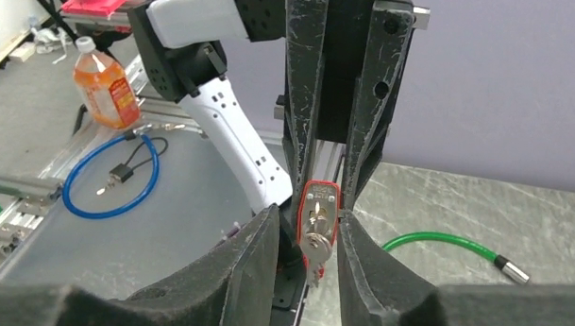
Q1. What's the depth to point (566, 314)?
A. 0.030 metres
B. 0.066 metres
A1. A. 0.030 metres

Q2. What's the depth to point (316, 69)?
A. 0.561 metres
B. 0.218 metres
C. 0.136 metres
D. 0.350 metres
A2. B. 0.218 metres

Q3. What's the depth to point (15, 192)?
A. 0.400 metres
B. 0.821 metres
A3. B. 0.821 metres

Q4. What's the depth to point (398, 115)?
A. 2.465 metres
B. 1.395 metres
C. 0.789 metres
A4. C. 0.789 metres

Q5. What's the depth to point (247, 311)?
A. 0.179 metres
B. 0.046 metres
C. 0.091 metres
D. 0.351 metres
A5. C. 0.091 metres

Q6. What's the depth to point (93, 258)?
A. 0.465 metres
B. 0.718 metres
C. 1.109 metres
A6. B. 0.718 metres

